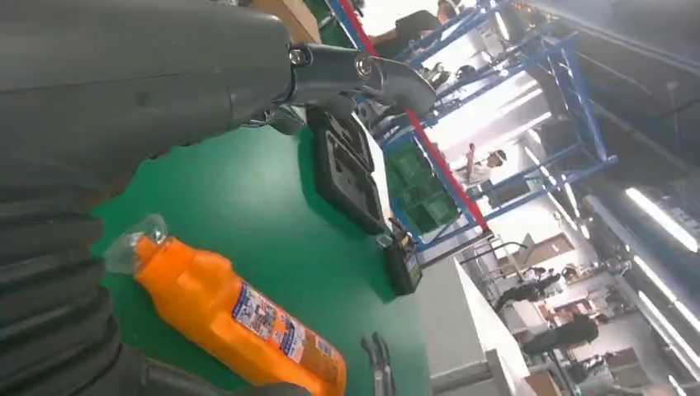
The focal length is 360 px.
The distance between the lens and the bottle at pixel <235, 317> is 346 millimetres.
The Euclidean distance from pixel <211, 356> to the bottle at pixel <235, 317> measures 61 millimetres.
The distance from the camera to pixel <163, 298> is 321 millimetres.
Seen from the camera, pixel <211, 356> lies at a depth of 365 millimetres.
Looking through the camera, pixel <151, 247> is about 328 millimetres away.
